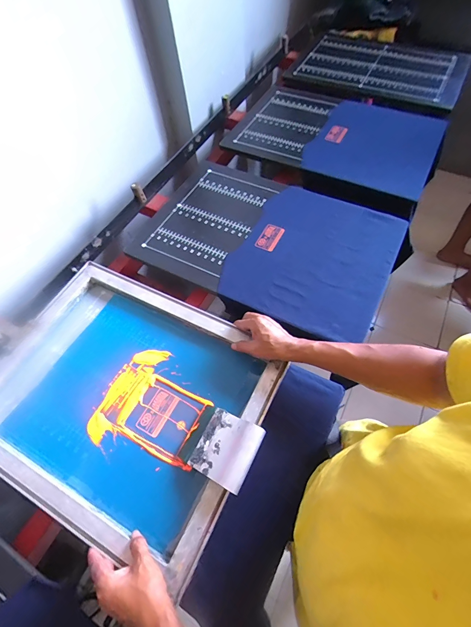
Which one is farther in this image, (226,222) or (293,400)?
(226,222)

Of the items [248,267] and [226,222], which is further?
[226,222]

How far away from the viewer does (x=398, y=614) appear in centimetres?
21.2

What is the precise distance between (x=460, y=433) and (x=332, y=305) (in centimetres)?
43.0

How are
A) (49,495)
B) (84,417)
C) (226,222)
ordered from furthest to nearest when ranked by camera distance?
(226,222) → (84,417) → (49,495)

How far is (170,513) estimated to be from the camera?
493 millimetres

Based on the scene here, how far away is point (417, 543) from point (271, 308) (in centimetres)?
47.2

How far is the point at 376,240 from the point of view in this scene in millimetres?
728

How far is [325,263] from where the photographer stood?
0.71 m

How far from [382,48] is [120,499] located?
147.4 centimetres

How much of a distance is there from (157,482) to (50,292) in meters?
0.51

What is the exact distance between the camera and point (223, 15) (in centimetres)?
94.8

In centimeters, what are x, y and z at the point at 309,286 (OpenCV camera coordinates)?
(16.3, -6.1, 68.4)

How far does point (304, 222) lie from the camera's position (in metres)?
0.76

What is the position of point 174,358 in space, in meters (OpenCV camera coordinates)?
(-0.121, 0.089, 0.617)

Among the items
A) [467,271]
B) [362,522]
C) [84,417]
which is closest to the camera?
[362,522]

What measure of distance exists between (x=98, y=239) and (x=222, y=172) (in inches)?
15.28

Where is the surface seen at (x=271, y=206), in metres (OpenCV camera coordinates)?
(0.093, -0.275, 0.799)

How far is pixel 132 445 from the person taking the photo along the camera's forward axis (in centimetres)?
54.3

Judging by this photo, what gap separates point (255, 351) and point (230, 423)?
0.13 m

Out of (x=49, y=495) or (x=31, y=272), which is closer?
(x=49, y=495)

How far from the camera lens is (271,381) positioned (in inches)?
22.17

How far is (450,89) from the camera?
3.119ft
